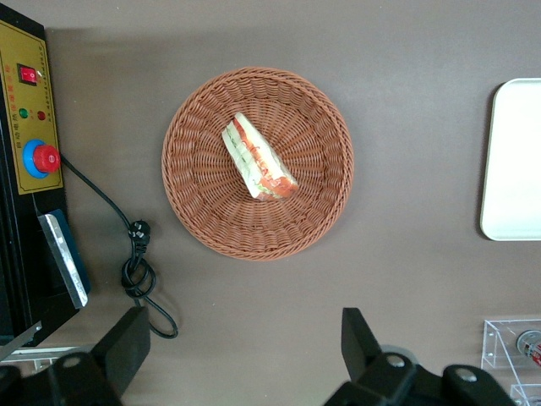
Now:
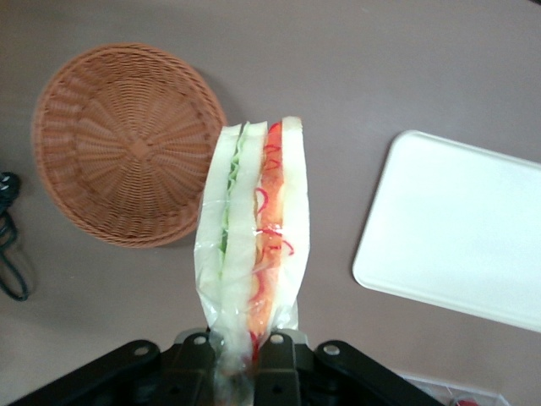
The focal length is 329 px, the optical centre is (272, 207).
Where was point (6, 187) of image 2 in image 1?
[142, 234]
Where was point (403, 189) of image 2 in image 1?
[513, 137]
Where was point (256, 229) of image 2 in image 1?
out of view
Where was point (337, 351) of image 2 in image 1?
on the gripper
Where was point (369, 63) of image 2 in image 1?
[454, 26]
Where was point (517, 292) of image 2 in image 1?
out of view
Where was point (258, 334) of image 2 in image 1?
moved
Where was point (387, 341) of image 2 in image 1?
[530, 288]
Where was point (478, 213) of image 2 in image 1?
out of view
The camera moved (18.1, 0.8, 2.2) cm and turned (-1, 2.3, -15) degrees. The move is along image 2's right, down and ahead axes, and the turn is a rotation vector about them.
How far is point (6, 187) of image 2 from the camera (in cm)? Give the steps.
Same point in image 1: (142, 234)
Lens distortion: small
Corrected for the turn = (142, 234) rotated by (1, -2.3, 15) degrees = (125, 192)
Shift in x = 125 - 6 = 119 px
Pixels from centre = 125 - 272 = -147 px
Depth = (focal length · move right - pixels from centre · move ahead) / shift = (329 · 18.1 - (-147) · 2.2) / 119 = (5954.9 - (-323.4)) / 119 = 6278.3 / 119 = 52.8 cm
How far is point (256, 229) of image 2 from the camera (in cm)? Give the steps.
Same point in image 1: out of view, so can't triangulate
Depth ≈ 13.7 cm
